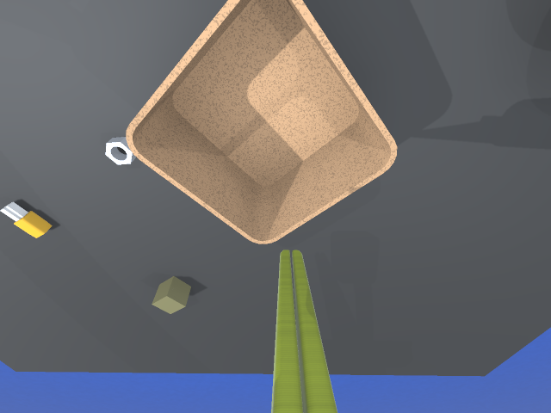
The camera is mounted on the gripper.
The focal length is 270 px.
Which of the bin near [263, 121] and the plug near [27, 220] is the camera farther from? the plug
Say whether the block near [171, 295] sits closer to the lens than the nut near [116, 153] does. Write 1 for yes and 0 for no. 0
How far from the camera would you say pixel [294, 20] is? 6.5 in
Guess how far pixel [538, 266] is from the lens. 12.5 in
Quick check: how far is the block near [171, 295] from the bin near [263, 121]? 9.0 in
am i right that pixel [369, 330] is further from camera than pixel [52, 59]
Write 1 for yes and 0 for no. 1
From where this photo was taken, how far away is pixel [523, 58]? 7.1 in
